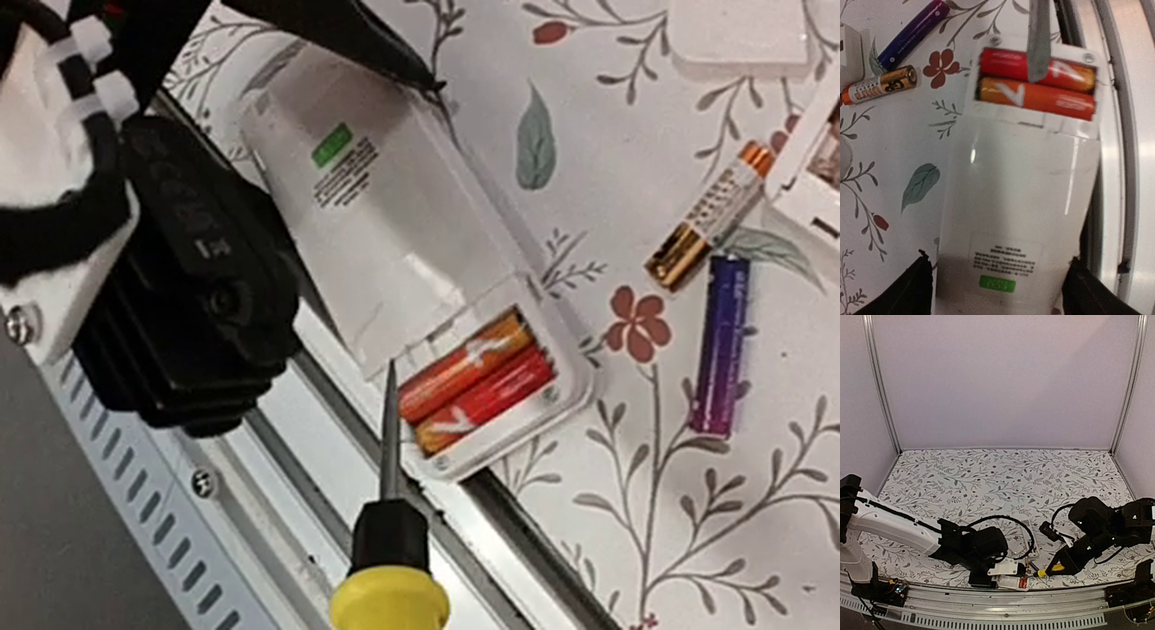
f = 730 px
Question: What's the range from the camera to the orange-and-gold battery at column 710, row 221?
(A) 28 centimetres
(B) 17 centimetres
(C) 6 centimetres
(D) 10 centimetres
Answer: (B)

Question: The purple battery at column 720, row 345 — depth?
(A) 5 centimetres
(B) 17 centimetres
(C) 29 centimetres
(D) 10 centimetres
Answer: (B)

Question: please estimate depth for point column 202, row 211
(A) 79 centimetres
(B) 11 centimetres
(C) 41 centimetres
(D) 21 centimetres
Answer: (B)

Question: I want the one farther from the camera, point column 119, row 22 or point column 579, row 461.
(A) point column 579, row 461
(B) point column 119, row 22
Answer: (A)

